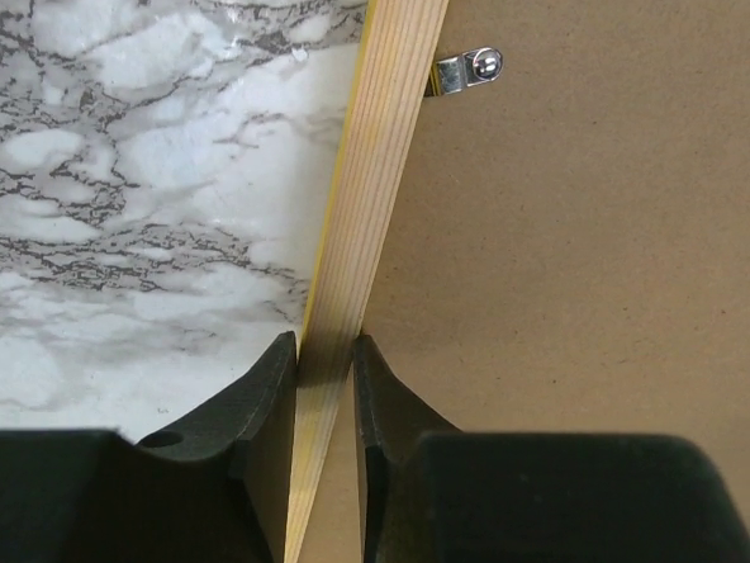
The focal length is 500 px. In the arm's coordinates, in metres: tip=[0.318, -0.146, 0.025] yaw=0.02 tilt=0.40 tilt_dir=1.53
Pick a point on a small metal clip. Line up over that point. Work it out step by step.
Small metal clip: pixel (473, 67)
Where the gripper would land: (326, 345)
Offset right in the image ≈ 0.036 m
Offset up in the image ≈ 0.077 m
Image right, in the arm's axes = (cos(yaw), sin(yaw)) = (cos(0.02), sin(0.02)) = (1.000, 0.020)
Image up, in the arm's axes = (-sin(yaw), cos(yaw)) = (-0.020, 1.000)
Move = offset right · image right + offset up · image up = 0.036 · (1.000, 0.020) + 0.077 · (-0.020, 1.000) = (0.034, 0.078) m
Target = tip + move = (0.318, -0.146) + (0.034, 0.078) = (0.352, -0.068) m
Distance to move = √(0.034² + 0.078²) = 0.085 m
Lined up before the move (within 0.02 m)? 0.085 ≥ 0.02, so no
